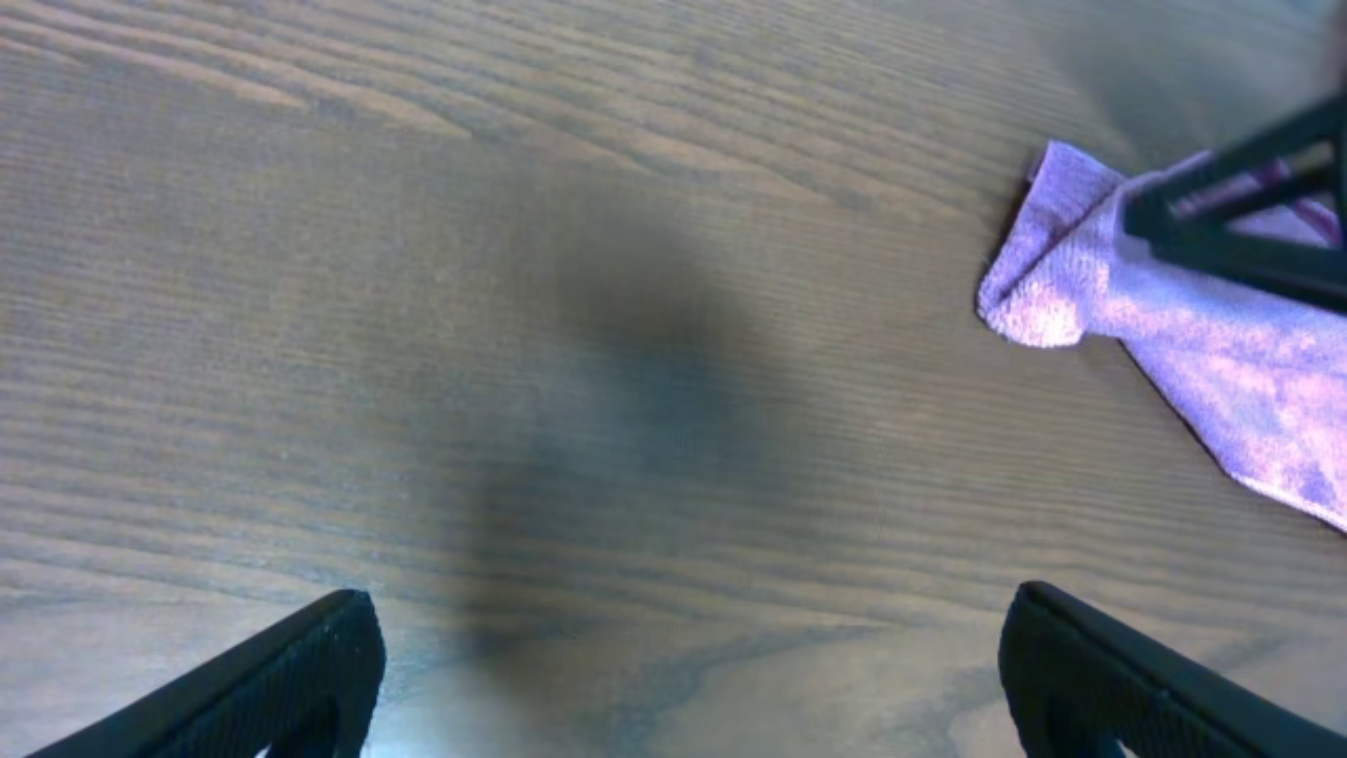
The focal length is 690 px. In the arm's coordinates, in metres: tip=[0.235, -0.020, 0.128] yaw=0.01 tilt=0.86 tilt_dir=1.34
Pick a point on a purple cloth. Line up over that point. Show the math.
Purple cloth: pixel (1236, 350)
Spot straight below the gripper: (557, 634)
Gap right in the image ≈ 0.323 m
Gap up in the image ≈ 0.135 m
Image right, in the arm's axes = (cos(yaw), sin(yaw)) = (cos(0.01), sin(0.01)) = (1.000, 0.010)
Image up, in the arm's axes = (-sin(yaw), cos(yaw)) = (-0.010, 1.000)
Move = gap right · image right + gap up · image up = 0.323 · (1.000, 0.010) + 0.135 · (-0.010, 1.000) = (0.322, 0.138) m
New position = tip + move = (0.235, -0.020) + (0.322, 0.138) = (0.557, 0.118) m
Length of the move = √(0.322² + 0.138²) = 0.350 m
Lined up to begin with (within 0.02 m)? 0.350 ≥ 0.02, so no
